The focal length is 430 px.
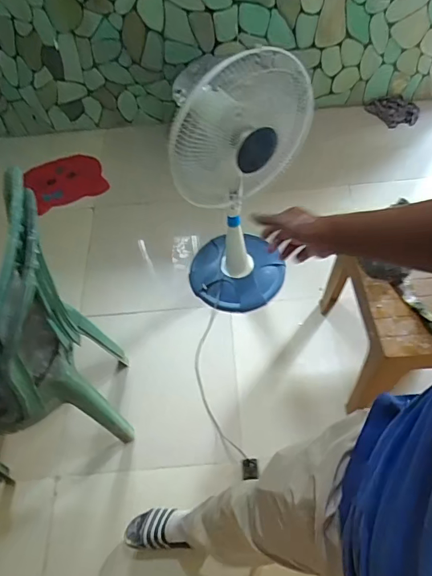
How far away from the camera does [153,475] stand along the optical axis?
1.373m

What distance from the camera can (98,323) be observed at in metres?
1.654

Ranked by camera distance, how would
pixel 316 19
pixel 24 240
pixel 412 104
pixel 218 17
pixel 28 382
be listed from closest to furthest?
pixel 24 240 → pixel 28 382 → pixel 218 17 → pixel 316 19 → pixel 412 104

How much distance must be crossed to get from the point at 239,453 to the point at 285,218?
984mm

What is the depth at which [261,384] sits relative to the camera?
5.114ft

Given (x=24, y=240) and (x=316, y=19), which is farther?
(x=316, y=19)

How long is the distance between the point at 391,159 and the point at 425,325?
4.888ft

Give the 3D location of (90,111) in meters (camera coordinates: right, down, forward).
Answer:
(-0.620, -0.870, 2.185)

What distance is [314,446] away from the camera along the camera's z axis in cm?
64.3

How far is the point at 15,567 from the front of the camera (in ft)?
4.198

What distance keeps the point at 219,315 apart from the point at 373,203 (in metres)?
1.056

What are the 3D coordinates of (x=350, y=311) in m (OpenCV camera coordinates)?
(0.516, 0.093, 1.644)

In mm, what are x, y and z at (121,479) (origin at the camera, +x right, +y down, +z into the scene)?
(-300, 609, 1375)

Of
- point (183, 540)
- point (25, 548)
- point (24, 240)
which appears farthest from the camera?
point (25, 548)

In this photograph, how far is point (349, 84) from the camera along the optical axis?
7.607 feet

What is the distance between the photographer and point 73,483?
1372mm

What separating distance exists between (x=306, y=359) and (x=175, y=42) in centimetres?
145.7

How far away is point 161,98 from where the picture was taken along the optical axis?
7.079 ft

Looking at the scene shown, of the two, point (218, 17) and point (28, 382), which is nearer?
point (28, 382)

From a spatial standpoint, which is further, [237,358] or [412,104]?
[412,104]

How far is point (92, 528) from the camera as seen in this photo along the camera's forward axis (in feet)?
4.334

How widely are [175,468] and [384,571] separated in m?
1.136

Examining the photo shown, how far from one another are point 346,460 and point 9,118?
7.325 ft
